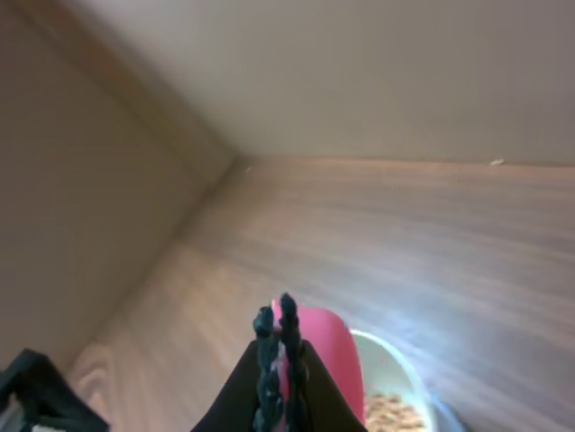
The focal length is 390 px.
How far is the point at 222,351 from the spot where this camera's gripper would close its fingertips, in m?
0.51

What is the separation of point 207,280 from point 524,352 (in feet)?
1.77

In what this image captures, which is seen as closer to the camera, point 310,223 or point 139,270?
point 310,223

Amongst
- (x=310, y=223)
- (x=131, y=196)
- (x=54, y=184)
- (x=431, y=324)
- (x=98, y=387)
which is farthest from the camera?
(x=131, y=196)

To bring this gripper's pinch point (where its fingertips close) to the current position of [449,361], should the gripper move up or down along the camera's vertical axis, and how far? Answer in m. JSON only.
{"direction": "down", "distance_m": 0.094}

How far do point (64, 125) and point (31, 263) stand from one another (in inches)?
12.08

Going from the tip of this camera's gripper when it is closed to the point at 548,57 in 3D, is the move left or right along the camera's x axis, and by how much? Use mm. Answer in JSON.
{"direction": "right", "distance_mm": 208}

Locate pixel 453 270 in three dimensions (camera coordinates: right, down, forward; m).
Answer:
(0.170, 0.056, 0.398)

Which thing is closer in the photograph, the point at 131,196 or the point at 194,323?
the point at 194,323

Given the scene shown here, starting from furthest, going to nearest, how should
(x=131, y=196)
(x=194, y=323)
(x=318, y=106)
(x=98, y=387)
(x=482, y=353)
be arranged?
(x=131, y=196), (x=98, y=387), (x=194, y=323), (x=318, y=106), (x=482, y=353)

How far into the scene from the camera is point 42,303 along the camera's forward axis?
85.3 cm

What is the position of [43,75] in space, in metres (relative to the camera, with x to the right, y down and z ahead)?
(-0.505, -0.292, 0.790)

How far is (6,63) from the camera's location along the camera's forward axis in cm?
75.6

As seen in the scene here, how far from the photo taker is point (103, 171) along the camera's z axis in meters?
0.88

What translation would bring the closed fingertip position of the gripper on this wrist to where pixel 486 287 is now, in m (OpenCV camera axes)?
(0.188, 0.032, 0.269)

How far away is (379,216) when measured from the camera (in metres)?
0.52

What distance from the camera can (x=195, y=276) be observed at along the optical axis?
770mm

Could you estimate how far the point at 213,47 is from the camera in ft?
2.05

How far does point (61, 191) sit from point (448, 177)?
0.78m

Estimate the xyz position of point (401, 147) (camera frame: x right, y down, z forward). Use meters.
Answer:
(0.158, -0.095, 0.538)

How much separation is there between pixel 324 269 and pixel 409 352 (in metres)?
0.18

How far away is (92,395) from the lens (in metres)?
0.75

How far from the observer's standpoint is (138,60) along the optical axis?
877 mm

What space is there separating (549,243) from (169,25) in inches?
24.97

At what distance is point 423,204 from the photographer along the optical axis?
0.48m

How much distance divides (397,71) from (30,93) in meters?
0.75

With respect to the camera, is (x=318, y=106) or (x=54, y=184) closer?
(x=318, y=106)
